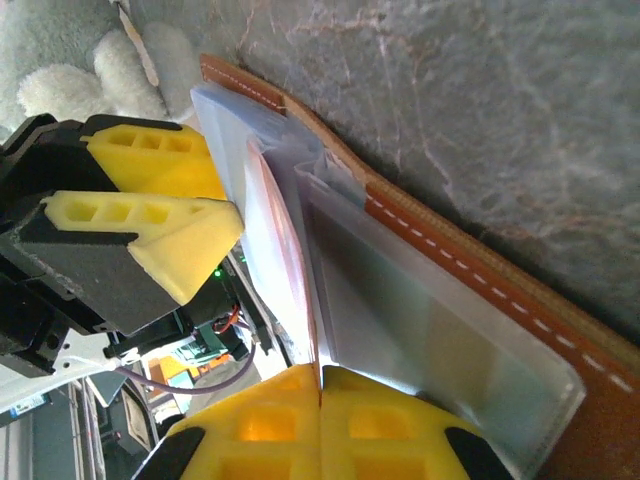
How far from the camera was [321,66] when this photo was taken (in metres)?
0.077

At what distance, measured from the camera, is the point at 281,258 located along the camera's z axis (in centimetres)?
12.2

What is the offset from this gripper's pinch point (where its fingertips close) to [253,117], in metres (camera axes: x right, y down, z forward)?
(-0.019, -0.067, 0.010)

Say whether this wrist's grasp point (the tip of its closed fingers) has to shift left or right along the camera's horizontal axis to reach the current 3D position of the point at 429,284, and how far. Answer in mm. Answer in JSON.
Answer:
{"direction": "right", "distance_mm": 17}

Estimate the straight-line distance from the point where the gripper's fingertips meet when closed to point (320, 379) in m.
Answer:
0.015

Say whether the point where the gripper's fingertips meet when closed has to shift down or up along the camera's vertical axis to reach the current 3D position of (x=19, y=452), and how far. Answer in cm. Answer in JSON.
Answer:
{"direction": "down", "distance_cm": 140.3}

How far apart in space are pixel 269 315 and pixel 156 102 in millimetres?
240

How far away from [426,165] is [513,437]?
0.044 metres

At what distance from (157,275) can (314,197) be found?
2.95 inches

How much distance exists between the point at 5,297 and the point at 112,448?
397.7cm

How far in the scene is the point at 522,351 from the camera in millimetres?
51

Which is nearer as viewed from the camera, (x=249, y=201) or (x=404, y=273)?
(x=404, y=273)

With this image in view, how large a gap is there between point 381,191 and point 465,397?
1.52 inches

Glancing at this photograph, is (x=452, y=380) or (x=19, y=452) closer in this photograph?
(x=452, y=380)

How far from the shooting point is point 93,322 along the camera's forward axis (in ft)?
0.550

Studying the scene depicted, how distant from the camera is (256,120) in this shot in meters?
0.101

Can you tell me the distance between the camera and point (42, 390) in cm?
38.5

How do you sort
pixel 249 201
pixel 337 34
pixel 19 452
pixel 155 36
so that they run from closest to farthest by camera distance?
pixel 337 34
pixel 249 201
pixel 155 36
pixel 19 452

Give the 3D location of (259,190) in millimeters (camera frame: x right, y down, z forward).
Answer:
(-19, -14, 116)

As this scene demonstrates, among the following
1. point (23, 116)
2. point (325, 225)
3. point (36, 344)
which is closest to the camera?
point (325, 225)

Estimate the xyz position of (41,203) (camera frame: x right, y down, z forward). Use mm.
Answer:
(-97, -11, 133)

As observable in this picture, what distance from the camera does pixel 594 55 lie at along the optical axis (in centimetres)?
3.4

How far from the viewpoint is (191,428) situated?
63 mm

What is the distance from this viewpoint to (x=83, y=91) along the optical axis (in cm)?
34.6

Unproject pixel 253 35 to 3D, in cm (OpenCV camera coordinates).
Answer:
(-1.9, -5.3, 10.2)

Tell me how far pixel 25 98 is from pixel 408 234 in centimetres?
40.6

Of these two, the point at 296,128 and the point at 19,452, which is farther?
the point at 19,452
